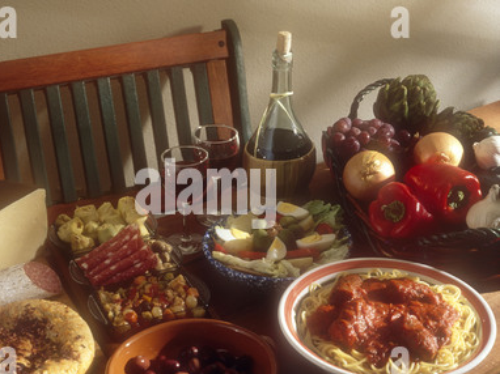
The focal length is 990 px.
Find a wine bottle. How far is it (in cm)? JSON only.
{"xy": [282, 134], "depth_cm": 168.7}
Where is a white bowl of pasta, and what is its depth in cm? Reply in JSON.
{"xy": [386, 323], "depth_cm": 131.8}
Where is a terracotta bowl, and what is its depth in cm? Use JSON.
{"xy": [193, 336], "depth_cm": 131.3}
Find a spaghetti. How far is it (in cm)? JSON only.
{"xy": [388, 360], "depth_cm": 127.8}
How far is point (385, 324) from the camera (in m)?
1.316
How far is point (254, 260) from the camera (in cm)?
144.7
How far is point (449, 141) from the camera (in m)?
1.665
